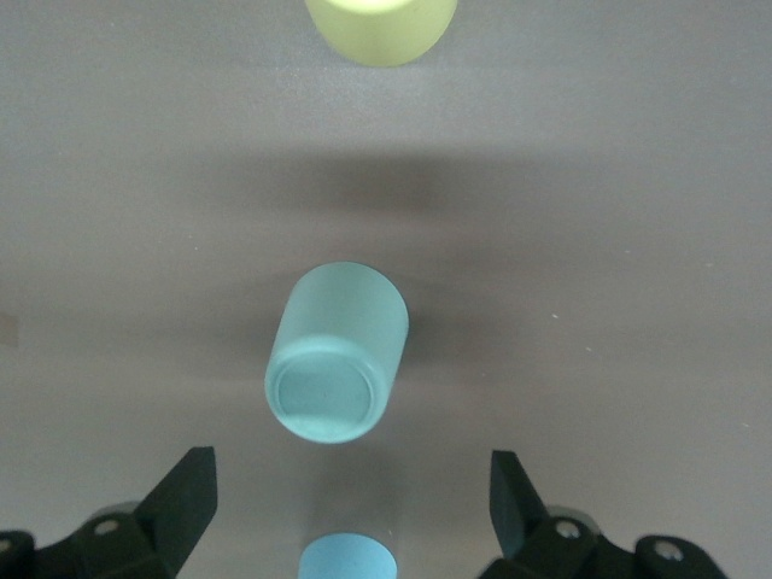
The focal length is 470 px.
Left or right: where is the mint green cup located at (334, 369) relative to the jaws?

It's left for the mint green cup located at (334, 369).

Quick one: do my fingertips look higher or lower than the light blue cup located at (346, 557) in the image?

The fingertips are higher in the image.

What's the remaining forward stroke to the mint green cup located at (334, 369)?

4.3 cm forward.

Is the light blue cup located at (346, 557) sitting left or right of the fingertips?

My answer: left.

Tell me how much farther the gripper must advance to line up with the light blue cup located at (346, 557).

15.2 cm along the approach axis.

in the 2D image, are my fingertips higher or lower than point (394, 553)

In the 2D image, the fingertips appear higher than point (394, 553).

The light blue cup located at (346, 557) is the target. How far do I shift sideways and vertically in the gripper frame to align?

The sideways and vertical offset from the gripper's axis to the light blue cup located at (346, 557) is 1.8 cm left and 15.0 cm down.

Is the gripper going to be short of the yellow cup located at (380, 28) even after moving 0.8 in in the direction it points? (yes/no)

yes

